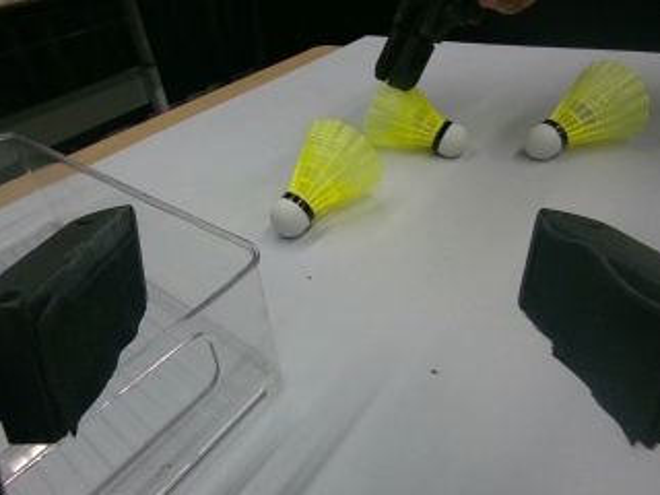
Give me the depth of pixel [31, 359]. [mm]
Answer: Pixel [31, 359] sits 63 millimetres from the camera.
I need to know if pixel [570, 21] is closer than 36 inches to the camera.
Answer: yes
